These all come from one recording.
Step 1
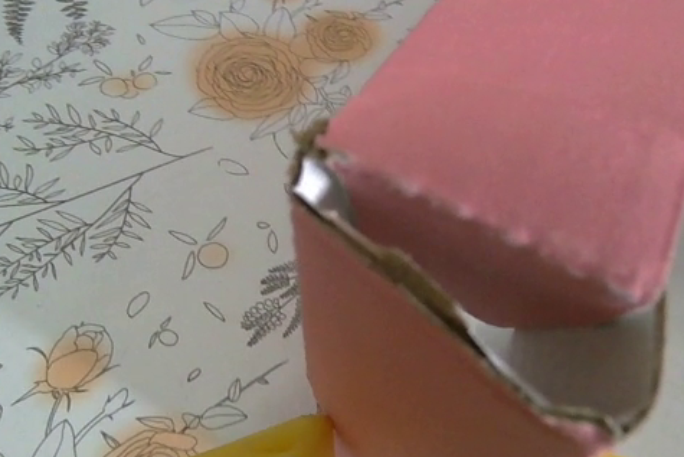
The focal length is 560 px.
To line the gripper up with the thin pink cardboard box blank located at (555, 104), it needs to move 1.4 cm right.
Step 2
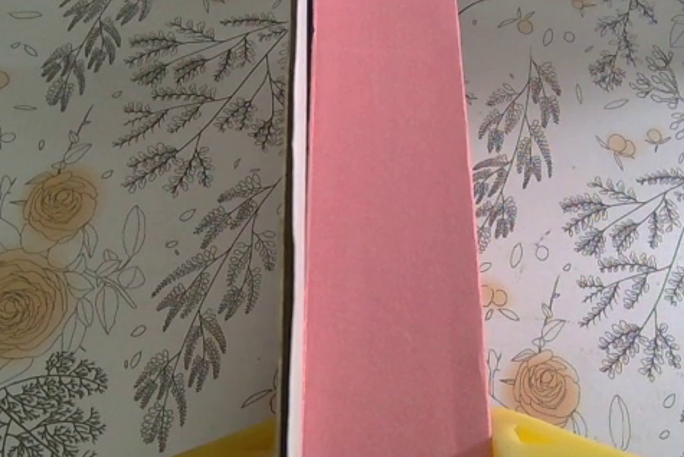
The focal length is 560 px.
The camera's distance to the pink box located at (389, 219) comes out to 8.6 cm.
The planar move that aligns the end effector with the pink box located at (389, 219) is 0.1 cm left and 3.6 cm up.
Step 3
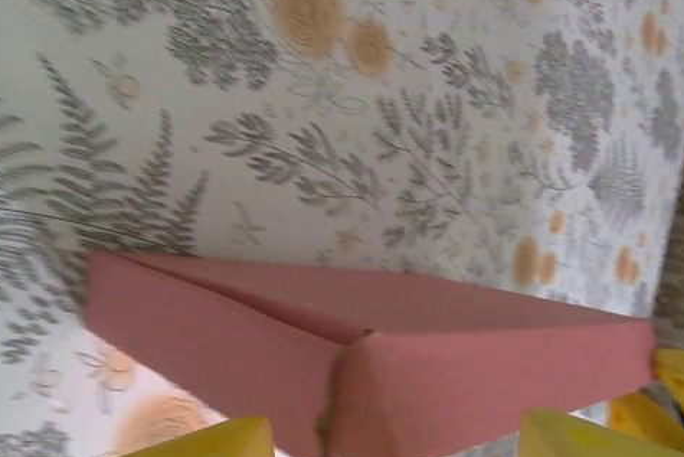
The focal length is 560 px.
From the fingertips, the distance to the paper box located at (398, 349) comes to 2.5 cm.
